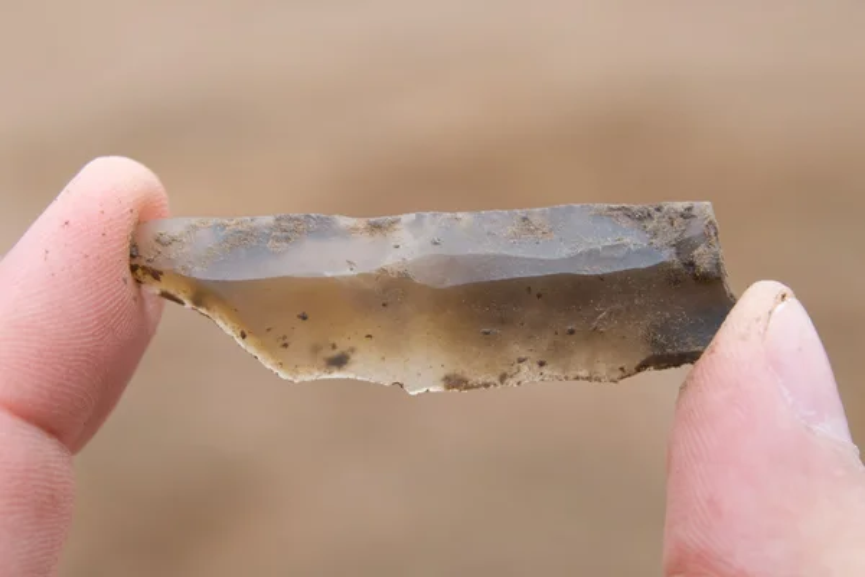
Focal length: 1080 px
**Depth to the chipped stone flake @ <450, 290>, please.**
about 10.9 centimetres

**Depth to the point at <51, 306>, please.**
about 12.0 centimetres

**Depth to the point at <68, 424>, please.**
about 12.4 centimetres

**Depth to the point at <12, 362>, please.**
about 11.8 centimetres

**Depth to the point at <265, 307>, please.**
about 11.1 centimetres

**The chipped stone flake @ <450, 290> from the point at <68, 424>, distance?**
about 4.9 centimetres

